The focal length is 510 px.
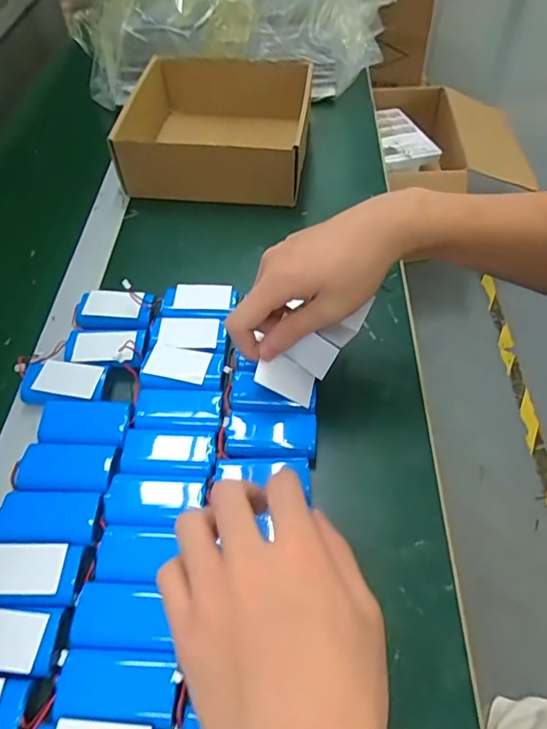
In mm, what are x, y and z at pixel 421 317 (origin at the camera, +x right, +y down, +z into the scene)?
(388, -123, 1339)

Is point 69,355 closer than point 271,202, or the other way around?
point 69,355

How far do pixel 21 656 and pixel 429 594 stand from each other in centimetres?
24.6

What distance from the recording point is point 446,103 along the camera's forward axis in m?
1.417

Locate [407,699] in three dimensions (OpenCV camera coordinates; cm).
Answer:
(7.6, 19.1, 29.1)

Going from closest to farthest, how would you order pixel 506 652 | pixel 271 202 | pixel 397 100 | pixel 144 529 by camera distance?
pixel 144 529
pixel 271 202
pixel 506 652
pixel 397 100

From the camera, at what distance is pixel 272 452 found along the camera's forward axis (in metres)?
0.376

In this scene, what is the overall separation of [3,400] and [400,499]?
1.081 ft

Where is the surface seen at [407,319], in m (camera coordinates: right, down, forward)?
(0.122, -0.041, 0.469)

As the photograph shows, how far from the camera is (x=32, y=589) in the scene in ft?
1.024

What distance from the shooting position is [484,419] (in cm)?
120.2

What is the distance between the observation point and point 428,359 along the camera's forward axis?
4.280 ft

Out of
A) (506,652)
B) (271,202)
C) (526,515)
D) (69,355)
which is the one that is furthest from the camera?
(526,515)

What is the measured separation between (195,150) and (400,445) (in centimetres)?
35.7

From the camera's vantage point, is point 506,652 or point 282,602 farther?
point 506,652

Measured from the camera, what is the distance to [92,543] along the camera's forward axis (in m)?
0.336

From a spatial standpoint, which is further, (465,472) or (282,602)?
(465,472)

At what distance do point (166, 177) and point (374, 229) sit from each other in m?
0.306

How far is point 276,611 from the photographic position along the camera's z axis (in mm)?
205

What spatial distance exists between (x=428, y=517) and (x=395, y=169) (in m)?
1.114

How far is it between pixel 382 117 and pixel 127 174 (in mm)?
1075

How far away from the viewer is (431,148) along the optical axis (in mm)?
1355

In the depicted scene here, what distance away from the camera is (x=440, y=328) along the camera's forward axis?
1.327m
